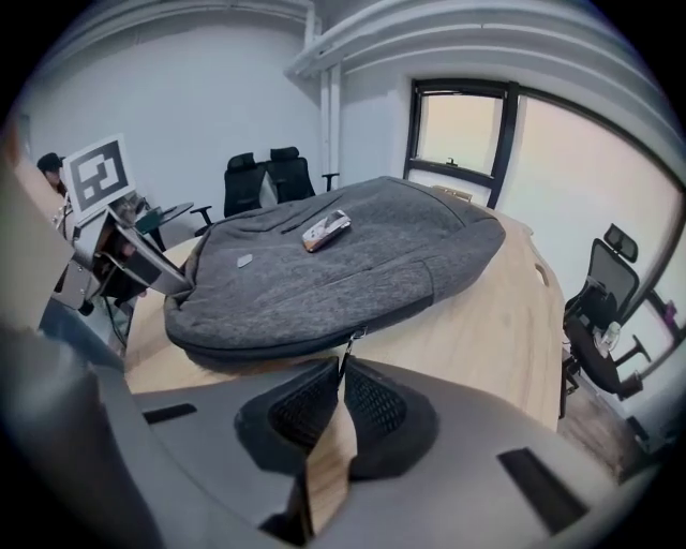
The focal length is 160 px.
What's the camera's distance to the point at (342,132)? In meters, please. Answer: 1.425 meters
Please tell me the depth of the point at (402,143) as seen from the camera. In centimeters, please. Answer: 121.1 centimeters
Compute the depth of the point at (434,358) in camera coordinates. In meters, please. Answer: 0.136 meters
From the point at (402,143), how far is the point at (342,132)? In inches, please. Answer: 27.3 inches
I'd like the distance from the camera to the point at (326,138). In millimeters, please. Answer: 1411 millimeters
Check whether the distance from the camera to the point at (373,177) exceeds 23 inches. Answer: Yep
